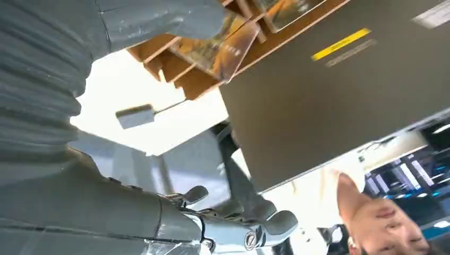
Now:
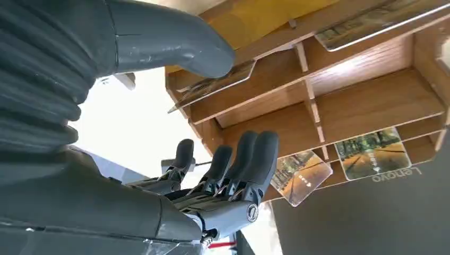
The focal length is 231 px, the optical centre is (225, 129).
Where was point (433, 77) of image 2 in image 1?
out of view
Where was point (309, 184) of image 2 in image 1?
[237, 52]
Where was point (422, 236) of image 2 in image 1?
[381, 99]
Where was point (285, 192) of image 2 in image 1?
[215, 69]
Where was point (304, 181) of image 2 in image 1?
[231, 50]
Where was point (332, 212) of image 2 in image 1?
[290, 106]
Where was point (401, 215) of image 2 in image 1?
[360, 87]
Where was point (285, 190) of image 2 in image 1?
[215, 67]
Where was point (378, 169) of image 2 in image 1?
[305, 7]
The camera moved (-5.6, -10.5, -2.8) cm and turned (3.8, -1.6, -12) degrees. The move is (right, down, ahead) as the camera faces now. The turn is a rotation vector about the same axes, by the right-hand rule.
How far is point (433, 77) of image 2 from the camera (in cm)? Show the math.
Same point in image 1: out of view, so can't triangulate
Estimated depth: about 19.3 cm
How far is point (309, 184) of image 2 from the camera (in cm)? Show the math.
Same point in image 1: (237, 52)
Lens distortion: small
With the camera's turn undone = (237, 52) rotated by (-3.8, 1.6, 12) degrees = (257, 73)
Disparity in y = 73 - 184 = -111 px
Pixels from centre = 73 - 129 = -56 px
Depth = (focal length * move down - pixels from centre * move ahead) / disparity = (231 * (-10.5) - (-56) * (-2.8)) / (-111) = (-2425.5 - 156.8) / (-111) = -2582.3 / (-111) = 23.3 cm
